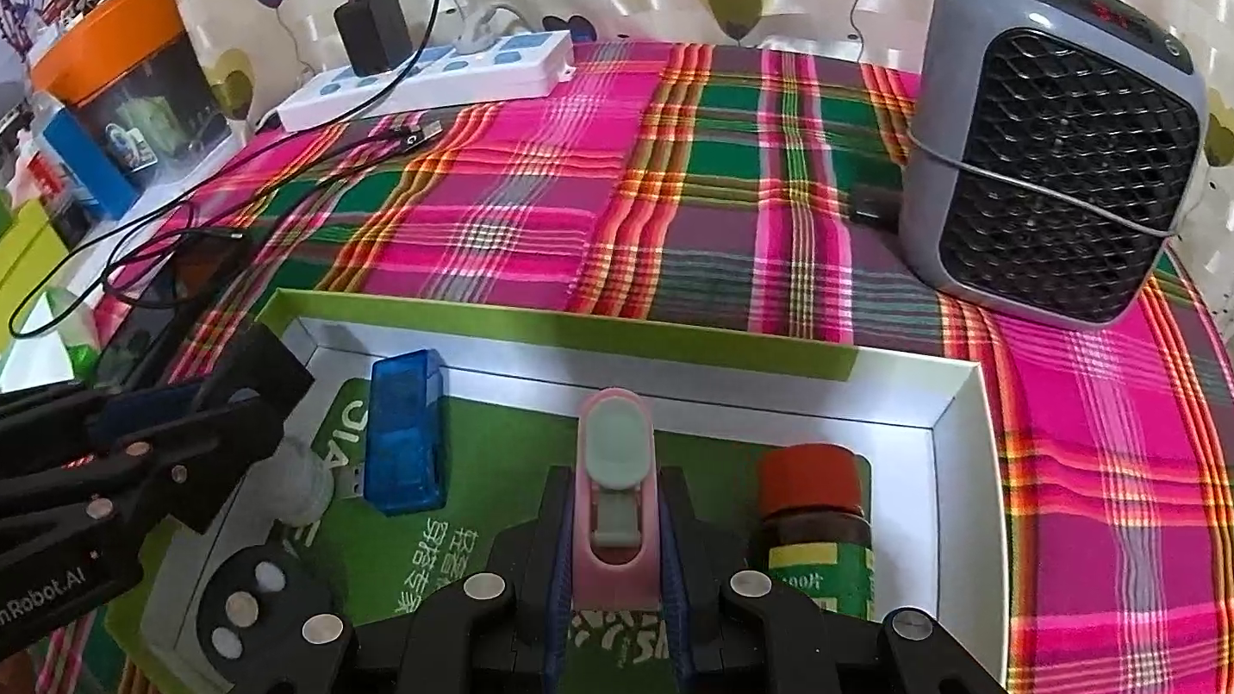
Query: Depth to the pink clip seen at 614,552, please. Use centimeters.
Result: That's 10.4 centimeters.
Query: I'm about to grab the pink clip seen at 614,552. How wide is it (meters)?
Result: That'd be about 0.017 meters.
